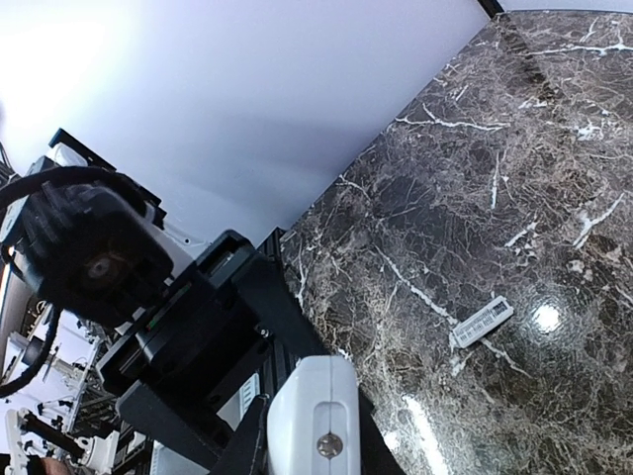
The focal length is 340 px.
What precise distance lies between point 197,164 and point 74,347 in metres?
3.551

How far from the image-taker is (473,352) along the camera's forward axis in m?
0.259

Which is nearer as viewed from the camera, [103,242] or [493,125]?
[103,242]

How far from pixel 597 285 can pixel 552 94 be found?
266 millimetres

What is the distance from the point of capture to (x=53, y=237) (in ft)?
0.227

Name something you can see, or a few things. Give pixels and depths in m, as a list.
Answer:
- white barcode sticker (484, 322): 0.262 m

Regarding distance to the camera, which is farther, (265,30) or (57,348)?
(57,348)

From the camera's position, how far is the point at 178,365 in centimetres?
14.1

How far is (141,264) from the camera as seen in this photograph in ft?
0.345

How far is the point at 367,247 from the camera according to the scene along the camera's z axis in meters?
0.471

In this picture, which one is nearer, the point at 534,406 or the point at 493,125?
the point at 534,406

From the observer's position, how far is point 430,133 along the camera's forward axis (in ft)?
1.646

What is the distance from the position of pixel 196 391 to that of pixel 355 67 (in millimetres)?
635

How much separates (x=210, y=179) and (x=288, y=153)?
17.3 cm

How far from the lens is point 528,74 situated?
0.376 m

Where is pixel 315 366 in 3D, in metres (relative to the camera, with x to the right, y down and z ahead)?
(0.002, 0.029, 0.073)

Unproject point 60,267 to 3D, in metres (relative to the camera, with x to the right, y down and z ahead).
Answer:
(-0.066, 0.008, 0.074)

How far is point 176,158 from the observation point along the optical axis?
65.7 centimetres
